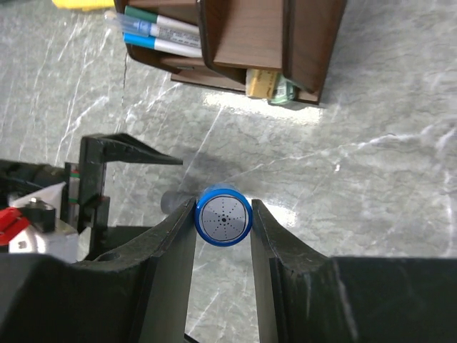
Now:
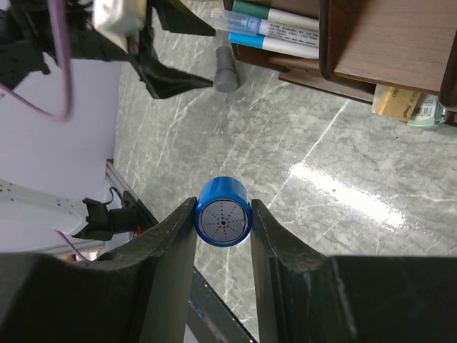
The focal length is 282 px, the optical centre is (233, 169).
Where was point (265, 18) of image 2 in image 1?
[155, 23]
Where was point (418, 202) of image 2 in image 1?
[288, 162]
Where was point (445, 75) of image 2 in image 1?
[282, 55]
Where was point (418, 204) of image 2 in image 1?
[288, 164]
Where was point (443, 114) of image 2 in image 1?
[291, 92]
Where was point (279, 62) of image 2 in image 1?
[170, 62]
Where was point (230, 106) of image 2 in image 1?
[128, 110]
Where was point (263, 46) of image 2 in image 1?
[155, 47]
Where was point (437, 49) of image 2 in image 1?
[276, 41]
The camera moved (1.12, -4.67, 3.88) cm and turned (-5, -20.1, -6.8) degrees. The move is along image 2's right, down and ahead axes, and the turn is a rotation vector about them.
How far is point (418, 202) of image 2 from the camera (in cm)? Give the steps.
Same point in image 1: (288, 162)
Lens distortion: small
Corrected for the turn = (288, 162) rotated by (5, 20.1, 6.8) degrees = (406, 148)
Parallax in y = 148 - 202 = -54 px
Pixels from centre = 148 - 169 = -21 px
Depth = (focal length * move down - pixels from centre * move ahead) / parallax = (282 * (-4.67) - (-21) * 3.88) / (-54) = (-1316.94 - (-81.48)) / (-54) = -1235.46 / (-54) = 22.9 cm
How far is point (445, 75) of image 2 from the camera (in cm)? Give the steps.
Same point in image 1: (282, 55)
Lens distortion: small
Corrected for the turn = (282, 55) rotated by (5, 20.1, 6.8) degrees = (419, 20)
Parallax in y = 20 - 75 = -55 px
Pixels from centre = 20 - 169 = -149 px
Depth = (focal length * move down - pixels from centre * move ahead) / parallax = (282 * (-4.67) - (-149) * 3.88) / (-55) = (-1316.94 - (-578.12)) / (-55) = -738.82 / (-55) = 13.4 cm
